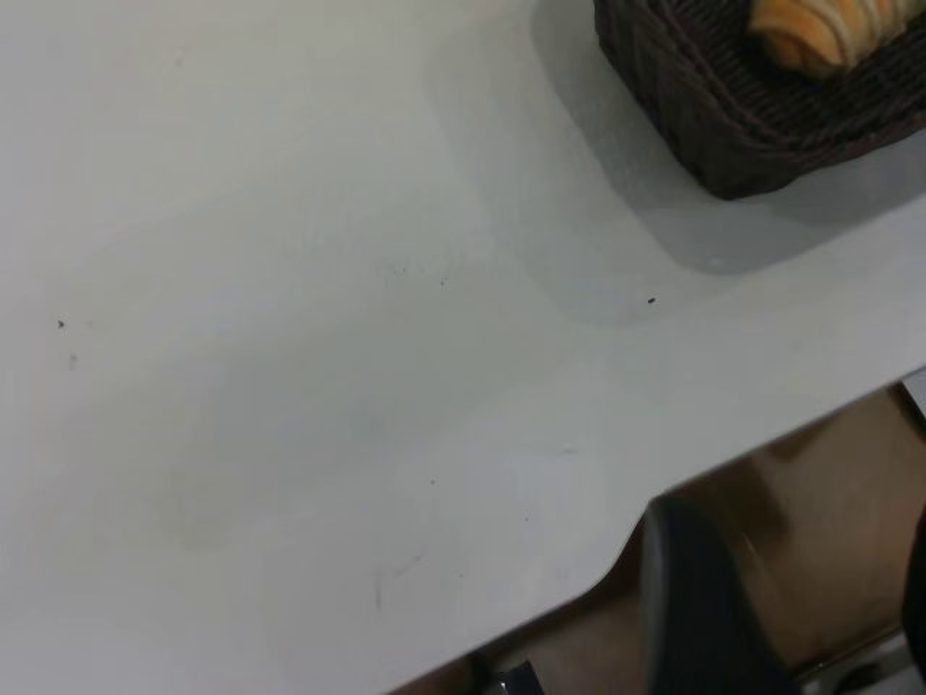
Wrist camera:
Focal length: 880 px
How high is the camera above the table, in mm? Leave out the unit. 424
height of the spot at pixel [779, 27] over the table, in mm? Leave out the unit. 48
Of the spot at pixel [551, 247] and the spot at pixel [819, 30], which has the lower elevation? spot at pixel [551, 247]
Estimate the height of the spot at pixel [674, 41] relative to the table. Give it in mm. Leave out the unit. 97
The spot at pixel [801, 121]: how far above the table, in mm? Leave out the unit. 23
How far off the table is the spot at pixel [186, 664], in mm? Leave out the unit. 0
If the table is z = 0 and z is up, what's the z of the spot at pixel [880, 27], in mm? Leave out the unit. 54
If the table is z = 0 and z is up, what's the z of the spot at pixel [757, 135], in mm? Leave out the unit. 97
